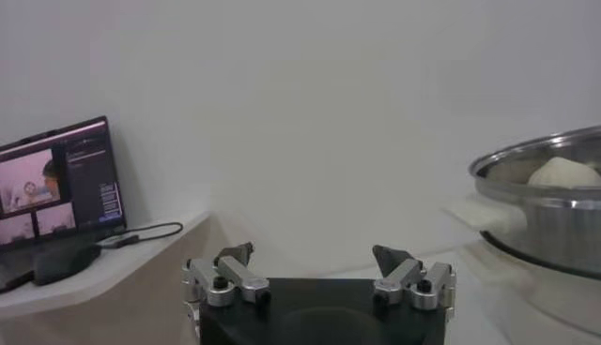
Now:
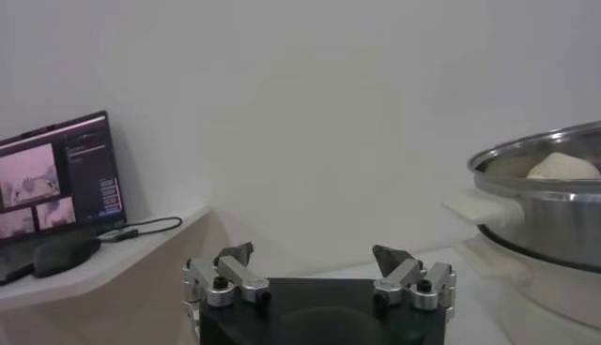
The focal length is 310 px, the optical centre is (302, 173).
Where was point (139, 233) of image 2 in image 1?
[140, 239]
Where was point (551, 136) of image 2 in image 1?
[552, 140]
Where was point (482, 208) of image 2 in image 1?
[484, 214]
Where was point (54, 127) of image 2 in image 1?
[55, 132]
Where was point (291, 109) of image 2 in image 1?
[291, 113]
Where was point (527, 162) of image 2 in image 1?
[528, 167]
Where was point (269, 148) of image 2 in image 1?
[269, 153]
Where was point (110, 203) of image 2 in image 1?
[110, 209]
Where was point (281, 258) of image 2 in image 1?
[282, 262]
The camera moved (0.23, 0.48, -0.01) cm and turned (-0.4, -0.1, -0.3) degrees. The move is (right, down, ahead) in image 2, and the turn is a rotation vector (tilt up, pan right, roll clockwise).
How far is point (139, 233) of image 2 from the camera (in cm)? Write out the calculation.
Same point in image 1: (140, 239)
Lens distortion: small
With the camera's turn undone = (140, 239) rotated by (0.4, 0.1, 0.3) degrees = (141, 236)
Shift in y = 236 − 233 = 3 px, too small to triangulate
Estimated depth ≈ 53.7 cm
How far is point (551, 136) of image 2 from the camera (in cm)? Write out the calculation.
Same point in image 1: (552, 140)
Lens distortion: small
With the camera's turn undone = (552, 140) rotated by (0.4, 0.1, 0.3) degrees = (553, 139)
Shift in y = 139 − 136 = 3 px, too small to triangulate
Estimated depth ≈ 41.2 cm
